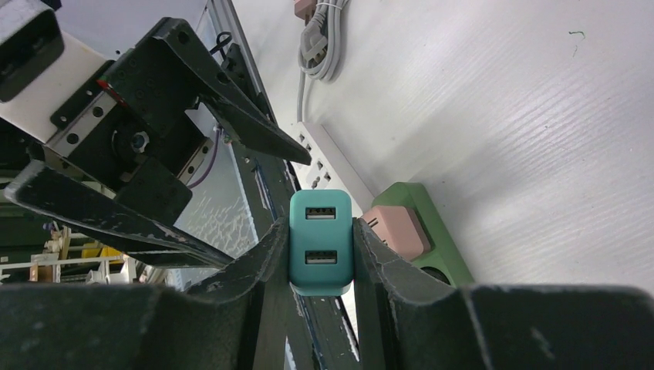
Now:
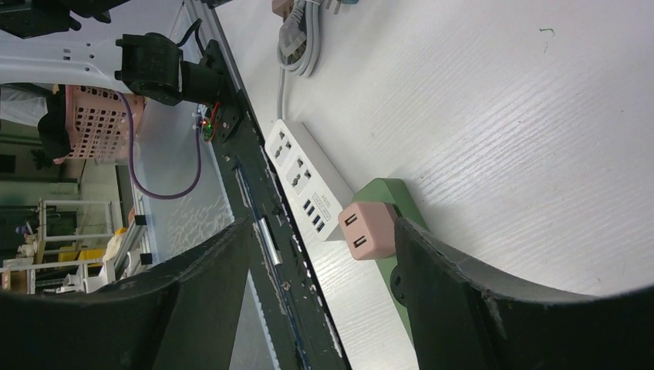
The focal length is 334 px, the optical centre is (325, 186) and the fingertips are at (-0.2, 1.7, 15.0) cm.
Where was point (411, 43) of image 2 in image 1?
[434, 46]
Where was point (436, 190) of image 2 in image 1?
[458, 195]
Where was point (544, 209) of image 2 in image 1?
[572, 216]
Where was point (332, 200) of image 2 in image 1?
[352, 203]
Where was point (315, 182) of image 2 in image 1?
[334, 185]
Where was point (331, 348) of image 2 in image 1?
[348, 351]
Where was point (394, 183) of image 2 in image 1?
[415, 188]
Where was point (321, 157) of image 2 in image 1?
[341, 160]
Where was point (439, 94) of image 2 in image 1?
[463, 98]
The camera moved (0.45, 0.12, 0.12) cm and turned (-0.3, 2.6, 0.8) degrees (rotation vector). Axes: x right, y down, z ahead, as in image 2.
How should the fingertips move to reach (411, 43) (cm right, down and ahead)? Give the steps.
Match in image 1: (434, 46)
Lens distortion: small
With the camera's turn undone = (434, 46) rotated by (0.3, -2.6, -0.8) degrees = (416, 44)
Shift in x = 416 − 411 = 5 px, too small to triangulate
Depth by eye ≈ 30.5 cm
Right of the camera = (x − centre x) × depth / focal length = (411 − 325) × 30.5 / 334 = 7.9 cm
Down from the camera = (y − centre y) × depth / focal length = (43 − 186) × 30.5 / 334 = -13.1 cm
From the fingertips = (right, down, depth) − fingertips = (7.9, -13.1, 30.5) − (-0.2, 1.7, 15.0) = (8.1, -14.8, 15.5) cm
Is that point where the fingertips would close? no
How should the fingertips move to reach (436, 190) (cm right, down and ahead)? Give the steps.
Match in image 1: (458, 195)
Lens distortion: small
With the camera's turn undone = (458, 195) rotated by (0.3, -2.6, -0.8) degrees = (441, 191)
Shift in x = 441 − 436 = 5 px, too small to triangulate
Depth by eye ≈ 28.1 cm
Right of the camera = (x − centre x) × depth / focal length = (436 − 325) × 28.1 / 334 = 9.3 cm
Down from the camera = (y − centre y) × depth / focal length = (190 − 186) × 28.1 / 334 = 0.3 cm
From the fingertips = (right, down, depth) − fingertips = (9.3, 0.3, 28.1) − (-0.2, 1.7, 15.0) = (9.5, -1.4, 13.1) cm
Is that point where the fingertips would close? no
